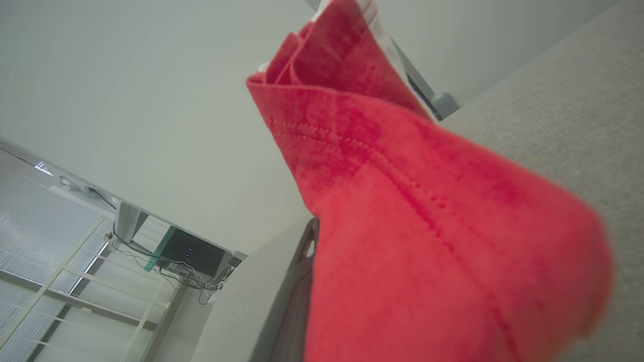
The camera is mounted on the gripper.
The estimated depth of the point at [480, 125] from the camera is 22 cm.
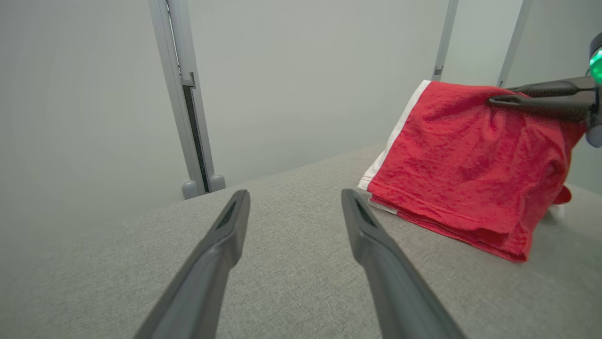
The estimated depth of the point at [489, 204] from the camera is 23 cm.
